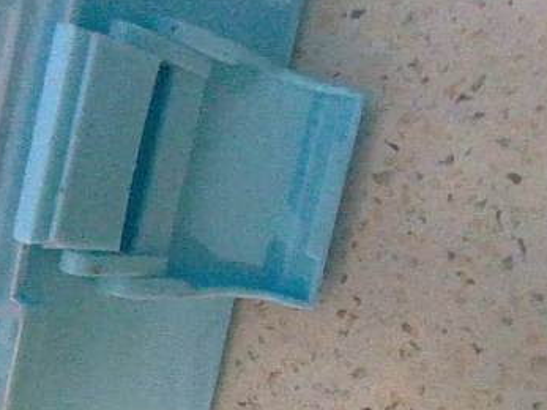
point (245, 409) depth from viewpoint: 15.0 centimetres
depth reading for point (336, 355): 13.8 centimetres
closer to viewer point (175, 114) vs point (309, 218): Point (175, 114)
